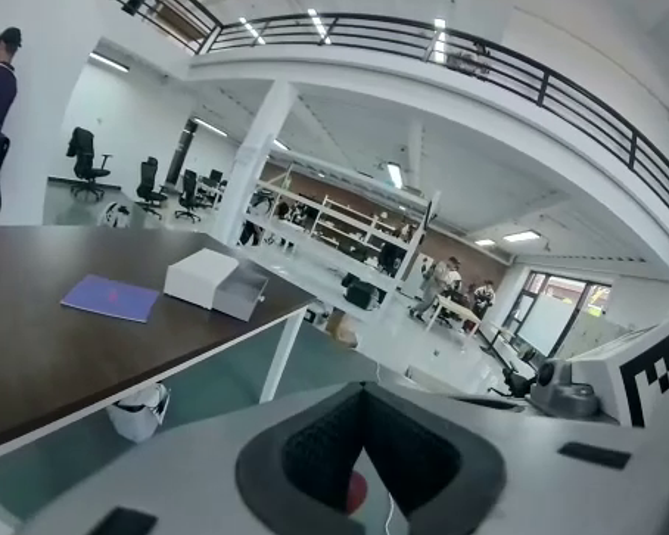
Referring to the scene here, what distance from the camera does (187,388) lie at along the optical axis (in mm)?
1062

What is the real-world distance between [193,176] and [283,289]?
5667mm

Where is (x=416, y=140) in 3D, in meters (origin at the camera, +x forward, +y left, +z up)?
(2.690, -1.084, 1.750)

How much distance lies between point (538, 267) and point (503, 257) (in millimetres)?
955

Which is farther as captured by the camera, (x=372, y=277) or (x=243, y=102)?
(x=243, y=102)

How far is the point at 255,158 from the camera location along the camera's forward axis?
243.3cm

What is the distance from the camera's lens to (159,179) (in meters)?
4.473

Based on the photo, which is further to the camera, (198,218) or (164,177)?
(198,218)

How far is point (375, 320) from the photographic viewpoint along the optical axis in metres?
2.160

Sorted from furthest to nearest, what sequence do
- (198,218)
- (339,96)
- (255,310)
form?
1. (198,218)
2. (339,96)
3. (255,310)

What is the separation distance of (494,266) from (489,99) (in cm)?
467.2

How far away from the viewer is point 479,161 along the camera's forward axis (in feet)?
8.288

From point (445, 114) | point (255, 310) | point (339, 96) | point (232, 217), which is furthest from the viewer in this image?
point (232, 217)

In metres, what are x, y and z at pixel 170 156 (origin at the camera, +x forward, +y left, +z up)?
(4.452, 3.954, 2.636)

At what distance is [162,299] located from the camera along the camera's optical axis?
529 mm

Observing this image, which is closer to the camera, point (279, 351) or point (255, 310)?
point (255, 310)

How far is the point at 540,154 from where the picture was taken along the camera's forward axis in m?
1.369

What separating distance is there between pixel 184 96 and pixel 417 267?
6.902 metres

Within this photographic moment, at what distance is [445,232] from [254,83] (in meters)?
5.071

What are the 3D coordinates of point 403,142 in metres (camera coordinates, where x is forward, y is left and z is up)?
(3.238, -1.073, 2.047)

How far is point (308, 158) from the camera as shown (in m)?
2.258

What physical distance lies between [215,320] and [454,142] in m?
3.217

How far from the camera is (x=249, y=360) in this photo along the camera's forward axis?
1.512m
